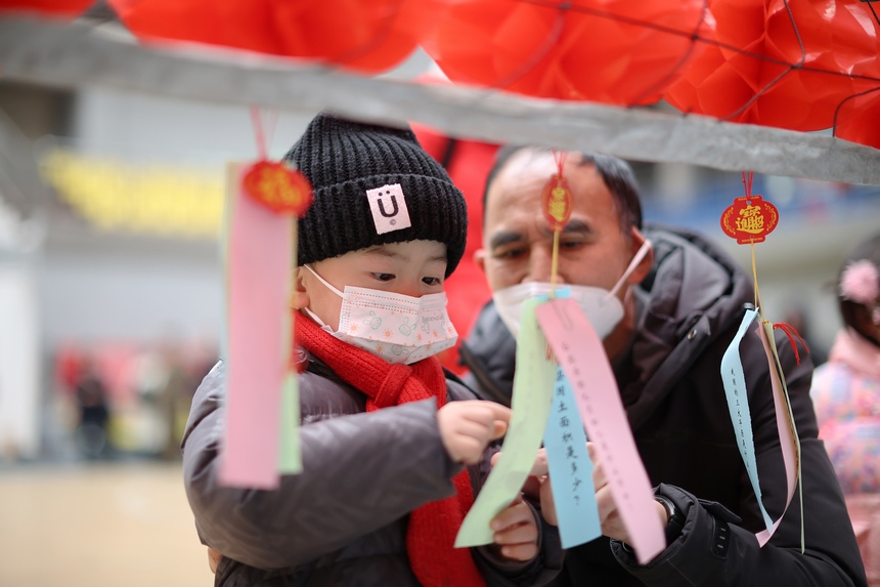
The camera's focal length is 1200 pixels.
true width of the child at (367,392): 26.8 cm
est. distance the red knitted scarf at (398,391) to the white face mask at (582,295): 32.1 cm
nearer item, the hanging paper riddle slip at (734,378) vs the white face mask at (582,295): the hanging paper riddle slip
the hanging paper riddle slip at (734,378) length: 32.0 cm
